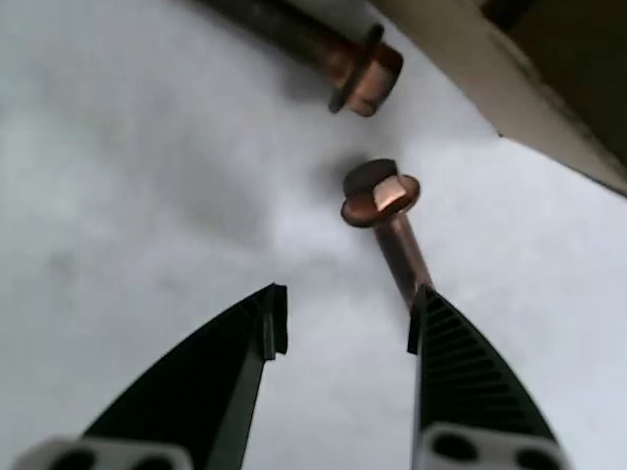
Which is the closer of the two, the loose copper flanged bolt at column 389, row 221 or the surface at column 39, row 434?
the loose copper flanged bolt at column 389, row 221
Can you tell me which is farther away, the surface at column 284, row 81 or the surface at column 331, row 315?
the surface at column 331, row 315
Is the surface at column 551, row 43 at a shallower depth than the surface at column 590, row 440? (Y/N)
Y
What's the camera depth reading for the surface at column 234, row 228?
13.5 cm
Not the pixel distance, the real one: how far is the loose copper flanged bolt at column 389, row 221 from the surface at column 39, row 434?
13.6 cm
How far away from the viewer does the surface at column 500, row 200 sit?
13.6 cm
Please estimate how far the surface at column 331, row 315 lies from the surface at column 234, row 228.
4.2 cm
